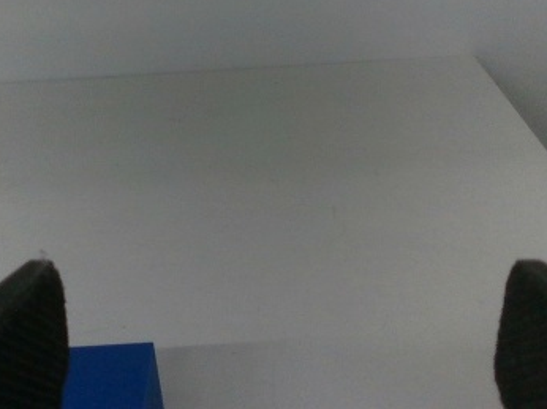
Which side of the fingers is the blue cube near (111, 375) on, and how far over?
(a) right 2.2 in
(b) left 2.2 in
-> (b)
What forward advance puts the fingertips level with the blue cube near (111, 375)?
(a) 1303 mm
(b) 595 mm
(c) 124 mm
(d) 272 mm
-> (c)
